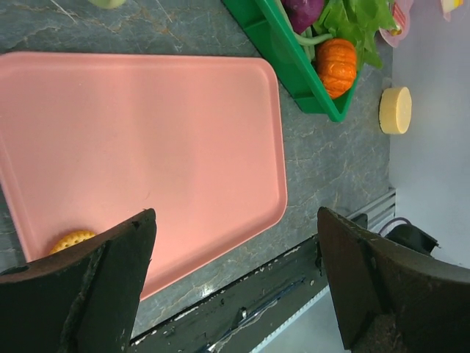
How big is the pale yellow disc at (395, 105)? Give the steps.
Physical size ≈ 10.5 cm
Endpoints: (395, 87), (395, 134)
Apparent size = 134 - 87 = 47 px
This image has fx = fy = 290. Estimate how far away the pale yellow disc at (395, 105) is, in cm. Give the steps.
Distance from the camera = focal length × physical size / apparent size = 290 × 10.5 / 47 = 64.8 cm
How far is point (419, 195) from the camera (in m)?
0.751
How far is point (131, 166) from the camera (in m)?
0.265
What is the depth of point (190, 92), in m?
0.301
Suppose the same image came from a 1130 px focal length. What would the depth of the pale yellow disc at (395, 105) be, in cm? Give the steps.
Distance from the camera = focal length × physical size / apparent size = 1130 × 10.5 / 47 = 252.4 cm
